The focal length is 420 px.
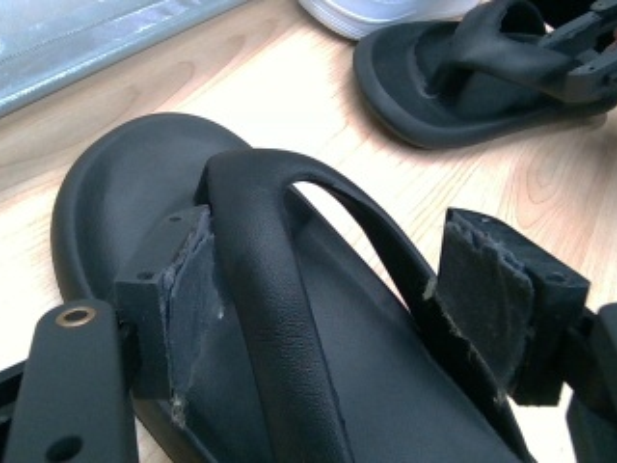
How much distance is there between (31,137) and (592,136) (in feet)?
1.378

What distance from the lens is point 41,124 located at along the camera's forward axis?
0.650ft

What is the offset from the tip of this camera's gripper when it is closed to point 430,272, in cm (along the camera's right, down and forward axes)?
(4.6, 1.5, 6.0)

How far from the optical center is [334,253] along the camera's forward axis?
19.1 centimetres

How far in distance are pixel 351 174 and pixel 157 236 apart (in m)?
0.178

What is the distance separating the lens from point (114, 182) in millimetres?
176

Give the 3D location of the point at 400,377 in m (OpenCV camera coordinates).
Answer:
(0.037, 0.059, 0.170)

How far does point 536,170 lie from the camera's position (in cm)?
31.7

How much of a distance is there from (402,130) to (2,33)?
230 mm

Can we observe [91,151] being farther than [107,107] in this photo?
No

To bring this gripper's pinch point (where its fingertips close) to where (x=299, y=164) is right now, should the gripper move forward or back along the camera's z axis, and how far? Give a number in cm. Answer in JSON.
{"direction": "forward", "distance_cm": 4.9}

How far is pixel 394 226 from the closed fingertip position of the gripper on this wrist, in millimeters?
67

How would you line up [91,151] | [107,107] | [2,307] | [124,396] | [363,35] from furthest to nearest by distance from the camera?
[363,35] → [107,107] → [91,151] → [2,307] → [124,396]

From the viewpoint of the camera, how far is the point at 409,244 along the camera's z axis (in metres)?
0.171

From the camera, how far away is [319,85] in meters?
0.283

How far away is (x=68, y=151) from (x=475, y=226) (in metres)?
0.187

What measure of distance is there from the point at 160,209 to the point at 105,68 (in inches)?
4.27

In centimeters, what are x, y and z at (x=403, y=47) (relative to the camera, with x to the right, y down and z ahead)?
(6.9, -13.4, 30.9)

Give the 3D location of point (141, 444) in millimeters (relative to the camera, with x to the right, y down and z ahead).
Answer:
(-58, 74, 141)

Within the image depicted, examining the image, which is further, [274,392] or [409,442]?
[409,442]

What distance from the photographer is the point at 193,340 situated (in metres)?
0.086

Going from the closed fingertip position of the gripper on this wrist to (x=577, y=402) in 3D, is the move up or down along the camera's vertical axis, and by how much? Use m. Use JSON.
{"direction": "down", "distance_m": 0.026}

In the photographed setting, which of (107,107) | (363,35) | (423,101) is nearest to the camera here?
(107,107)

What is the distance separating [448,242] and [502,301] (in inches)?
0.94

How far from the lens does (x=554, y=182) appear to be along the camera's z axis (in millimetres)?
317

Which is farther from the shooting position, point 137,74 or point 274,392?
point 137,74

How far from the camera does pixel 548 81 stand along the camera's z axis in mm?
267
